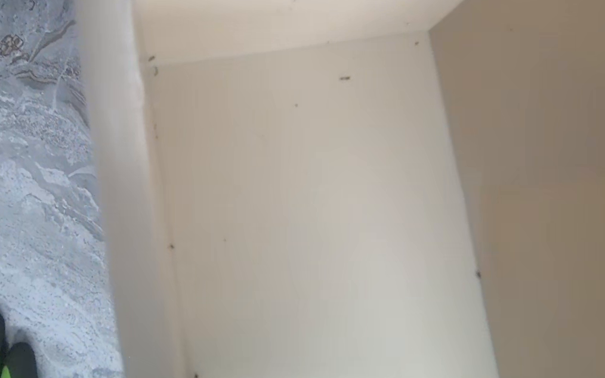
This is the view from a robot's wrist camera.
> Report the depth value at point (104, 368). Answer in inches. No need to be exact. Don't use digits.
eleven inches
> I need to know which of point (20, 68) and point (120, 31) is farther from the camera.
point (20, 68)
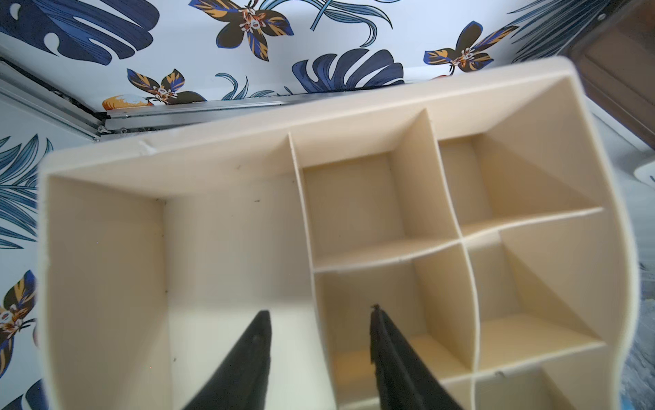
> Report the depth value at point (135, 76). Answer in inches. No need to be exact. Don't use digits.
fourteen inches
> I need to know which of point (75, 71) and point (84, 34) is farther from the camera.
point (75, 71)
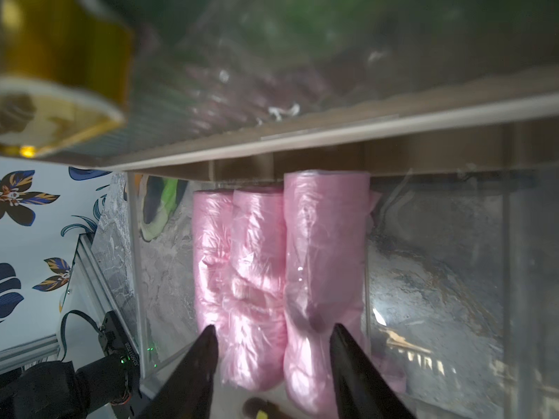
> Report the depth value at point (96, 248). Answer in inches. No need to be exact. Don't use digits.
nineteen inches
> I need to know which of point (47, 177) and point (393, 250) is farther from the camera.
point (47, 177)
